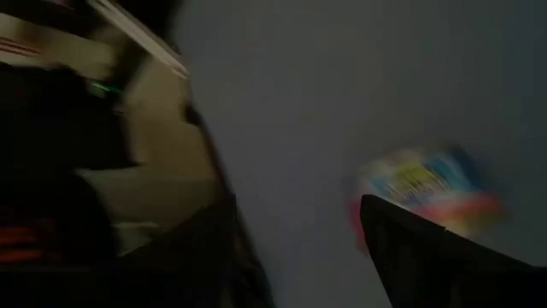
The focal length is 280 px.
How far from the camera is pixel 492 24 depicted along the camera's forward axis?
0.192m

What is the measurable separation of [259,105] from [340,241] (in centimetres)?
17.7

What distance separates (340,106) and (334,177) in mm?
68

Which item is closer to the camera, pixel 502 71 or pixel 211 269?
pixel 211 269

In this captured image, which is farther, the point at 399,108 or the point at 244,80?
the point at 244,80

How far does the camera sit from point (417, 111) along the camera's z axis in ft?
0.730

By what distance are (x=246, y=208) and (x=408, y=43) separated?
24.5 centimetres

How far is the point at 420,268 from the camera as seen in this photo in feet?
0.227

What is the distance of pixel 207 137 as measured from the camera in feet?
1.305

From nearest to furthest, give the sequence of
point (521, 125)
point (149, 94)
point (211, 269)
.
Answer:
point (211, 269)
point (521, 125)
point (149, 94)

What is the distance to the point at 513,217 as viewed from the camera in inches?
7.21

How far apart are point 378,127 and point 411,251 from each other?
0.607 ft

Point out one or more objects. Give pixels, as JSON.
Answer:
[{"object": "tin", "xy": [427, 183]}]

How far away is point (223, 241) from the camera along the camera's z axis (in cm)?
8.2

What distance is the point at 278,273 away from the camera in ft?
1.018

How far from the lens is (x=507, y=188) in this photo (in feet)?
0.608

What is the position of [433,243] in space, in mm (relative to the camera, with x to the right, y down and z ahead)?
(37, 21, 66)

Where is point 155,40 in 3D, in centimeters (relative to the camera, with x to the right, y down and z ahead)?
(-17.2, -16.2, 39.2)
